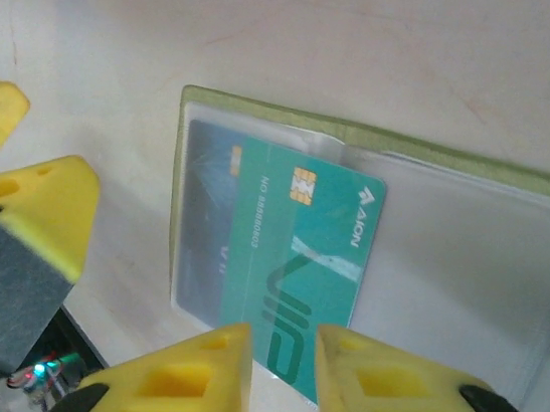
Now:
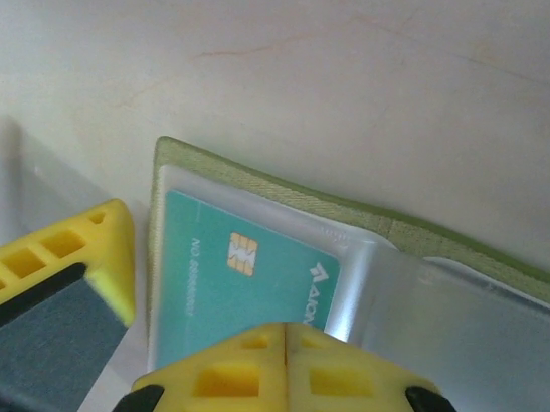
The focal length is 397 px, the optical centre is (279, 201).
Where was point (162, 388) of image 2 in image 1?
on the gripper
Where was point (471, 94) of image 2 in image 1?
[360, 35]
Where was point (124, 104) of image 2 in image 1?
[159, 90]
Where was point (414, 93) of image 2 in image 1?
[329, 42]
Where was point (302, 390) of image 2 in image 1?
on the gripper
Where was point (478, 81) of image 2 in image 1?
[363, 25]
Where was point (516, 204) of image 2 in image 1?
[394, 104]
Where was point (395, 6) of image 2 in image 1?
out of view
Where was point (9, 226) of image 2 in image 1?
hidden
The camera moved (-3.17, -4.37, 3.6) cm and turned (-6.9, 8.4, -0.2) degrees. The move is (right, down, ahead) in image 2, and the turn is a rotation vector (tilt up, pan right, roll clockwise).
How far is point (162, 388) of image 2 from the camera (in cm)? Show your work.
Same point in image 1: it moves with the camera, so can't triangulate
Estimated depth ≈ 6.4 cm
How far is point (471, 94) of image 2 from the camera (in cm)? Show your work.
Same point in image 1: (360, 35)
Lens distortion: small
With the camera's turn undone = (360, 35) rotated by (6.9, -8.4, 0.2) degrees = (304, -20)
Disparity in x = 304 - 471 = -167 px
Pixels from centre = 304 - 279 = 25 px
Depth = (focal length · move right - pixels from centre · move ahead) / disparity = (397 · (-3.17) - 25 · 3.6) / (-167) = (-1258.49 - 90) / (-167) = -1348.49 / (-167) = 8.1 cm
